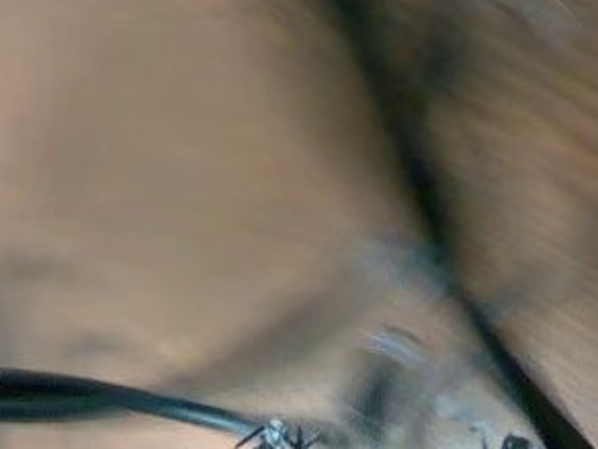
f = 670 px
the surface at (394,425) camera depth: 11.0 in
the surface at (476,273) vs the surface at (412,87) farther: The surface at (412,87)
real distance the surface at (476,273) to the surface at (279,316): 4.0 in
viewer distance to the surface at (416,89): 13.4 in
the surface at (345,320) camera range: 12.3 in
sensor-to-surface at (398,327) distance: 11.7 in
